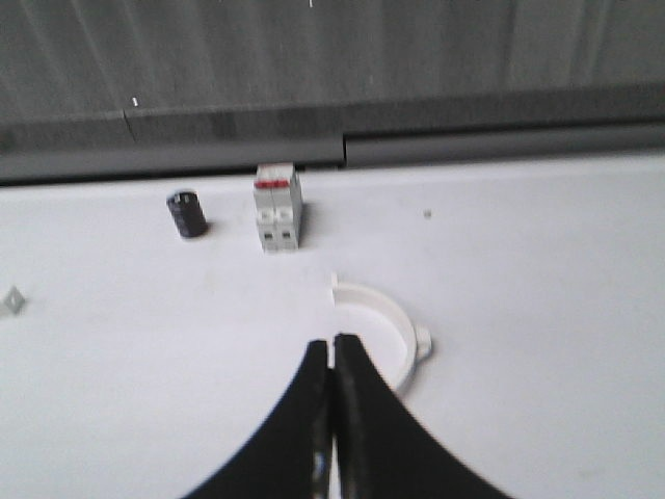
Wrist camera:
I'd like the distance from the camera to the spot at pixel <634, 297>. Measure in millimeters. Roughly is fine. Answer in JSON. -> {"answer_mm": 425}
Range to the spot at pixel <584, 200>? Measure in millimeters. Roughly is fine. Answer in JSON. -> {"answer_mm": 520}
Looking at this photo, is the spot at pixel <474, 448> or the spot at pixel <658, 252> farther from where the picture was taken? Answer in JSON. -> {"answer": "spot at pixel <658, 252>"}
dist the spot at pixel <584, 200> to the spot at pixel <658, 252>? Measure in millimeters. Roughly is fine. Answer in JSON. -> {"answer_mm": 86}
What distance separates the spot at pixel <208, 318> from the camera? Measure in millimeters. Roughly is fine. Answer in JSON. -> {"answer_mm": 447}
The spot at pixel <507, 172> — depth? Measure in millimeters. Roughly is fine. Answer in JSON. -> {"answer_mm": 565}
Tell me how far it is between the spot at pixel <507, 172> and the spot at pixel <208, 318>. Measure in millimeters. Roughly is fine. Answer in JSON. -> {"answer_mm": 354}
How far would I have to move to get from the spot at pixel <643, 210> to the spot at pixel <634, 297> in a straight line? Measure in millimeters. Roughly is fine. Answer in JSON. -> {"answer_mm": 121}
